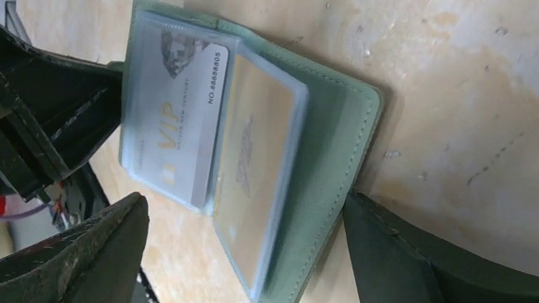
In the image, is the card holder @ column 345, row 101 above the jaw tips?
yes

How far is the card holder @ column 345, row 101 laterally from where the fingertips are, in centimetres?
3.4 cm right

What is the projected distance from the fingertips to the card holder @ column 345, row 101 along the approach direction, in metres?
0.022 m

